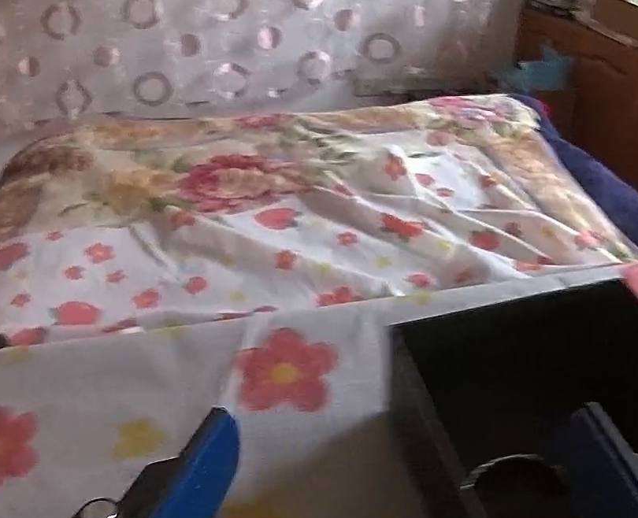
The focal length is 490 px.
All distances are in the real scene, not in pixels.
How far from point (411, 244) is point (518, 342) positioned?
550 mm

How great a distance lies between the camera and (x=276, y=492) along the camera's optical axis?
7.56 inches

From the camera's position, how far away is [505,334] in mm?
203

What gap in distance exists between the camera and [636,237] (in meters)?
0.81

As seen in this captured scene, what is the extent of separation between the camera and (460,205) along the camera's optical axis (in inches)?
34.35

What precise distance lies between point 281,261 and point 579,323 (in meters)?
0.55

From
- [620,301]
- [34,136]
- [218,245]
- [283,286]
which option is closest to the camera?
[620,301]

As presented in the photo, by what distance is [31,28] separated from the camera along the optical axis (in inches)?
57.25

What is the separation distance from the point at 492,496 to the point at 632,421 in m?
0.09

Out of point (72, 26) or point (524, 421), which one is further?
point (72, 26)

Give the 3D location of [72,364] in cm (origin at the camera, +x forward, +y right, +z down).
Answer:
(25.3, -14.6, 5.8)

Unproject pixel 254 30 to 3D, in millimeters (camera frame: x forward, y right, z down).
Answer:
(1705, -274, -870)

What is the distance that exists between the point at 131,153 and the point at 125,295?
46.8 centimetres

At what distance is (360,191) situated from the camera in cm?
89.4

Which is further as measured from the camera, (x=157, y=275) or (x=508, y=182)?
(x=508, y=182)

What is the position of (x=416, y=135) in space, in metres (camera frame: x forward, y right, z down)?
(1.123, 0.227, -0.298)

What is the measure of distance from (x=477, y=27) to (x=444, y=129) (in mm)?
1016

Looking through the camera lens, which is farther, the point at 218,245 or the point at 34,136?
the point at 34,136

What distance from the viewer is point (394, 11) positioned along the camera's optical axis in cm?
175.1

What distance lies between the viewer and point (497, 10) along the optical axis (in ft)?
5.90

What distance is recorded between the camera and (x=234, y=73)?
1.79 metres

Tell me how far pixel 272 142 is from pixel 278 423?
3.123 ft

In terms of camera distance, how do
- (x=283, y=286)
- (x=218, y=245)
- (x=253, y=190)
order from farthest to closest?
(x=253, y=190), (x=218, y=245), (x=283, y=286)
